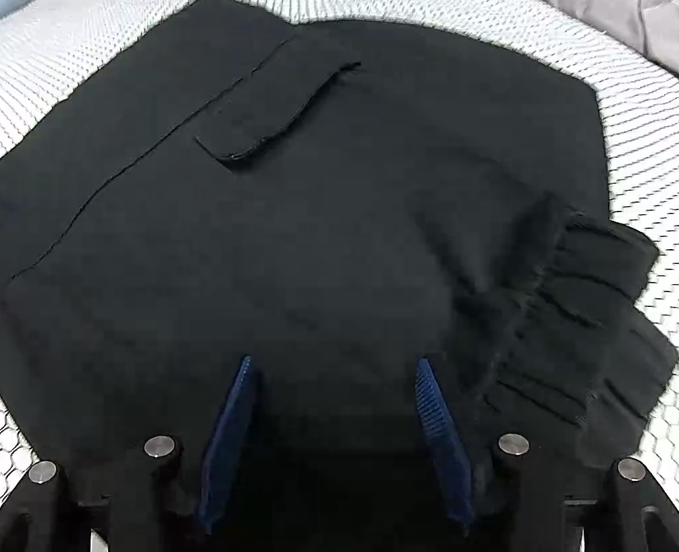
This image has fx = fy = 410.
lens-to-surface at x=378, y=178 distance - 16.5 cm
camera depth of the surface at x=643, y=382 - 11.9 cm
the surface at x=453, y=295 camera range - 14.1 cm
